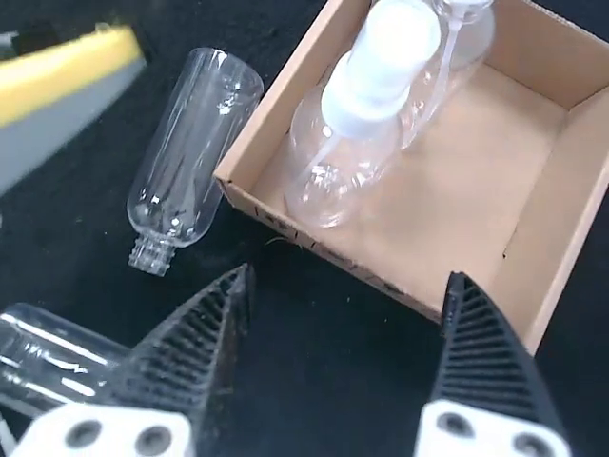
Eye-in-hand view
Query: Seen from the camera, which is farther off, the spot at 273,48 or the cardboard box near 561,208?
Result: the spot at 273,48
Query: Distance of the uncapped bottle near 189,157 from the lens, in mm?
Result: 212 millimetres
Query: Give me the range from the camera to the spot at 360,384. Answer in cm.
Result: 22.4 centimetres
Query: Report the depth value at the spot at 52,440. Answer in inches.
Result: 2.7 inches
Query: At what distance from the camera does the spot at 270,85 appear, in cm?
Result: 24.9 centimetres
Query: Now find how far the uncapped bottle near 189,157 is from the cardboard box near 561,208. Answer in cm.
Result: 18.1 centimetres
